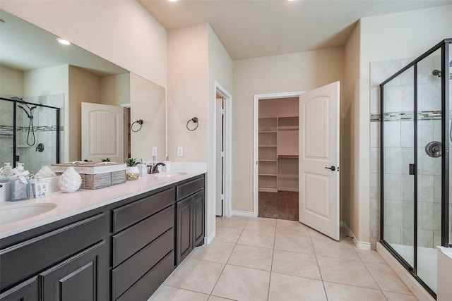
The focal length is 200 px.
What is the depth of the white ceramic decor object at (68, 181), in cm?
133.8
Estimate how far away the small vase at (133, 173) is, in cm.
193.8
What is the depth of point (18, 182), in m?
1.15
